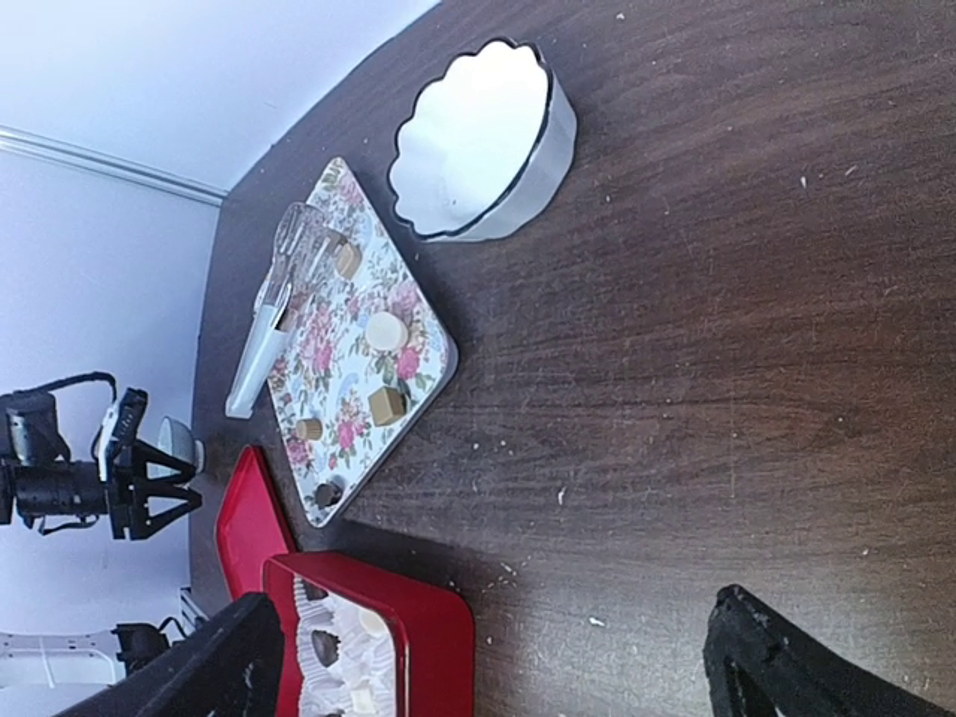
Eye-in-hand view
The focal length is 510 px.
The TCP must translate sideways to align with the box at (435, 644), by 3.0 cm to the left.
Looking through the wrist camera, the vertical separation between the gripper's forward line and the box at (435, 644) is 16.6 cm down.
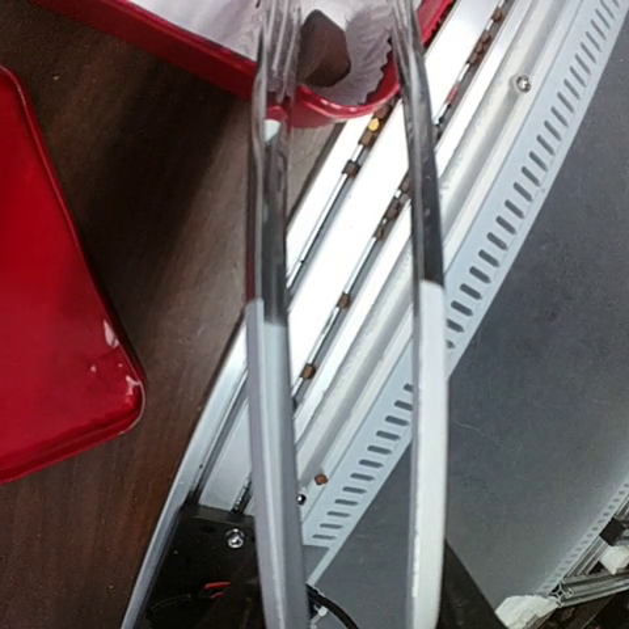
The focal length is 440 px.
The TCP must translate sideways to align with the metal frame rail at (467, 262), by 6.4 cm to the right.
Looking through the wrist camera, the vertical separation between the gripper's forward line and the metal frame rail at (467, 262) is 2.2 cm up.
